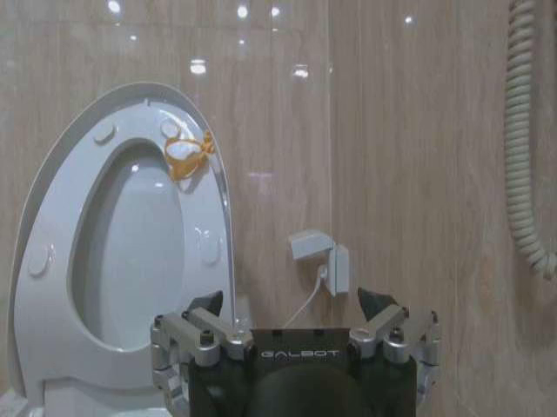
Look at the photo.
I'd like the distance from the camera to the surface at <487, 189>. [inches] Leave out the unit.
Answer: 11.8
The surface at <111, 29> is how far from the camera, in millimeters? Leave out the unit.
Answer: 822
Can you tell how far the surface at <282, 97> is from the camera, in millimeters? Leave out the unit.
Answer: 885
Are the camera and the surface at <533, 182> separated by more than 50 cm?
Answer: No
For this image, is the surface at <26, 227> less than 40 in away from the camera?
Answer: Yes
